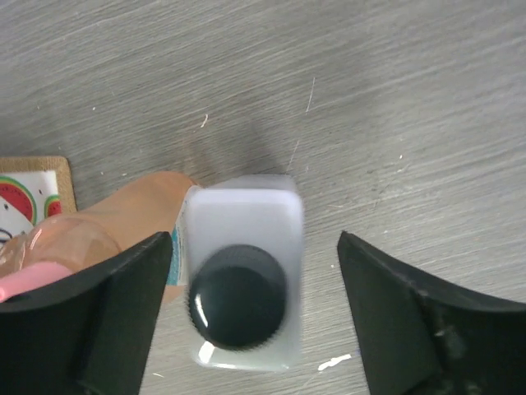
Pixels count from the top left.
Quick one: fingertip distance to the white bottle seen at <243, 222>?
-> 1.2 inches
